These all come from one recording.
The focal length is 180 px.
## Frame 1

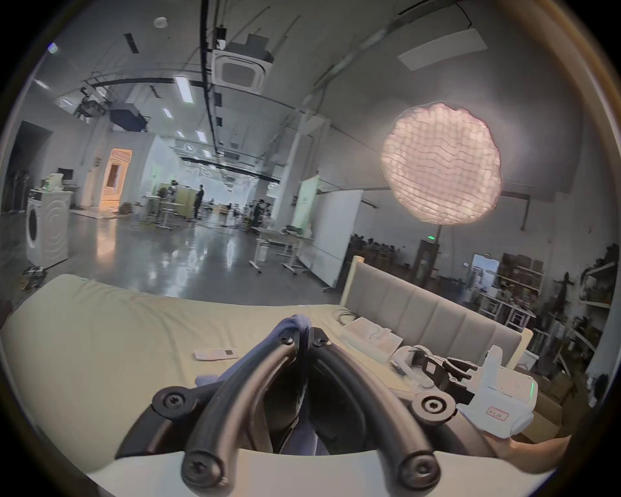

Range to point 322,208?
4.06 m

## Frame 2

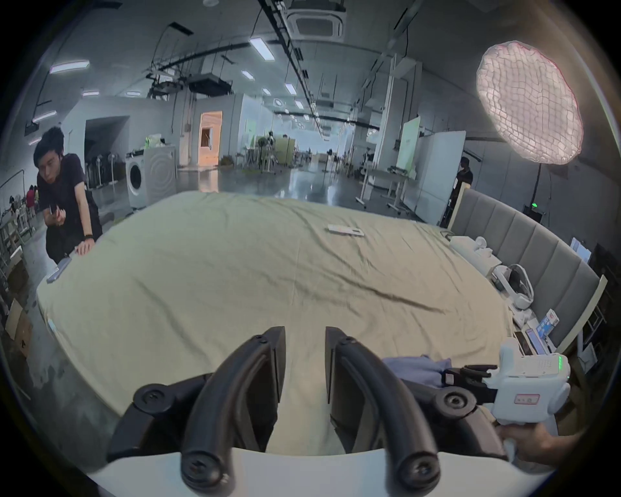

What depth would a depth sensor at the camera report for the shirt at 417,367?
0.22 m

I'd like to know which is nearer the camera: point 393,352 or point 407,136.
point 393,352

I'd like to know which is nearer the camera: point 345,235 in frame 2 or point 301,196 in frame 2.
point 345,235 in frame 2

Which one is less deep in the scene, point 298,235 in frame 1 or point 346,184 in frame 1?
point 298,235 in frame 1

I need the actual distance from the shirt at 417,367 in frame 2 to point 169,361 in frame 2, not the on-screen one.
0.39 m

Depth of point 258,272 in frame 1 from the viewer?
3.19 m

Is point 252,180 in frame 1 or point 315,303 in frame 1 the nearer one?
point 315,303 in frame 1

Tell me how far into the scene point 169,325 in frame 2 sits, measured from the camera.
0.25 m

